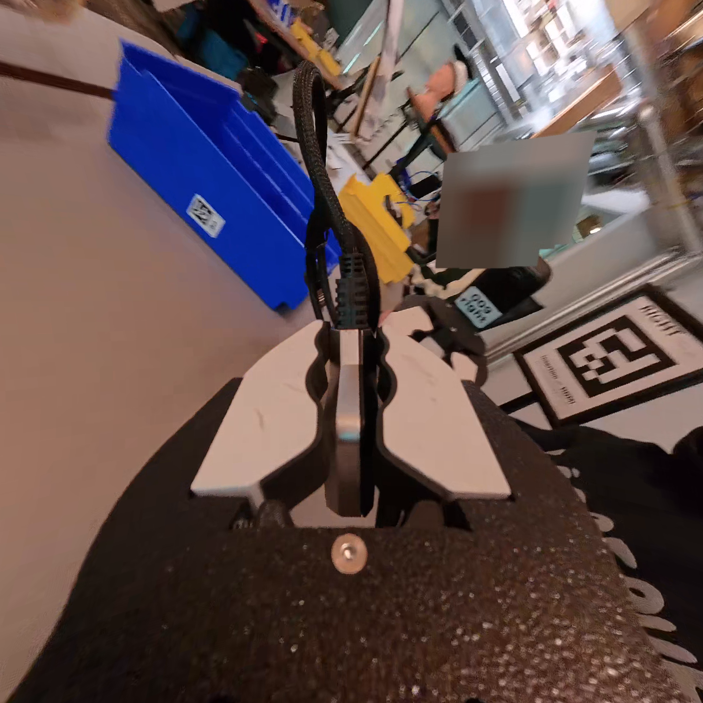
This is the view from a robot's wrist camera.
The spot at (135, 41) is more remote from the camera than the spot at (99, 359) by 286 millimeters.
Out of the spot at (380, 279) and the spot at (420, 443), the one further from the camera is the spot at (380, 279).
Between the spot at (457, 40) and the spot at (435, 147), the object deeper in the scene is the spot at (457, 40).
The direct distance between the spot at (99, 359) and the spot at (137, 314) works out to 56 millimeters.
